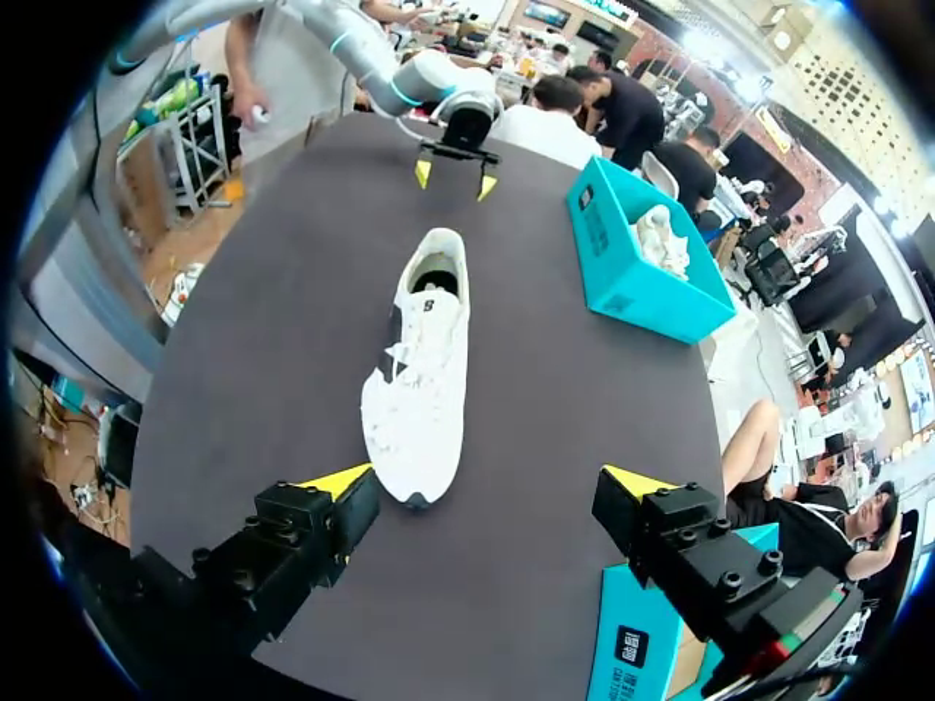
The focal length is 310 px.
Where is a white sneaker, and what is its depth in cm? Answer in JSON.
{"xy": [418, 365], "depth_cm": 28.6}
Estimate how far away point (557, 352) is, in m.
0.444
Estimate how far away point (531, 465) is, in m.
0.357
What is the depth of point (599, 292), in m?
0.481
